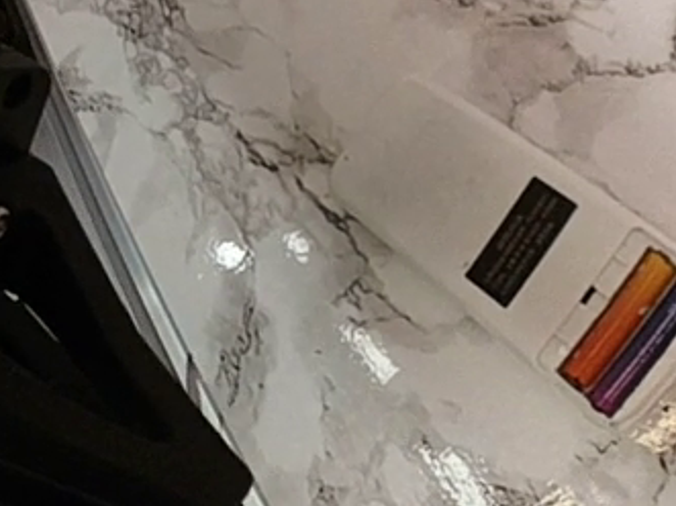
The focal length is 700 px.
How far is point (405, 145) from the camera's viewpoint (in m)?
0.23

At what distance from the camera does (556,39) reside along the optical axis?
23.0cm

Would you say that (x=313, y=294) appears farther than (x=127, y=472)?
Yes

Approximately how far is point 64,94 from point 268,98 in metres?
0.15

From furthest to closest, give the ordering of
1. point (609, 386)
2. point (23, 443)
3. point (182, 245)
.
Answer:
1. point (182, 245)
2. point (609, 386)
3. point (23, 443)

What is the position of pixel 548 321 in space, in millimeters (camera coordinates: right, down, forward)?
(61, 20, 198)

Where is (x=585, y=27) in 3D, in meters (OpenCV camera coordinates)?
(0.086, -0.076, 0.225)

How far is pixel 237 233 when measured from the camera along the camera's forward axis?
0.28 meters

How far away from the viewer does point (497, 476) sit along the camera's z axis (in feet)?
0.70

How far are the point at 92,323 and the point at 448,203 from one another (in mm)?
133

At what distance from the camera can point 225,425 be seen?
270 mm

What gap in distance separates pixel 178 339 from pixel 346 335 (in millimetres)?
80

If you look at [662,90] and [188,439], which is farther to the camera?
[662,90]

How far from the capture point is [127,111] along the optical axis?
337 millimetres

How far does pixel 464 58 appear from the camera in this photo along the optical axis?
0.810 ft

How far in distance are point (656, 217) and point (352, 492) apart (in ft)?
0.44

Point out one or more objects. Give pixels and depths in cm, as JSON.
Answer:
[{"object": "white remote", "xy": [472, 213], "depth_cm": 21.5}]

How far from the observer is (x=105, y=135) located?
34.2 centimetres
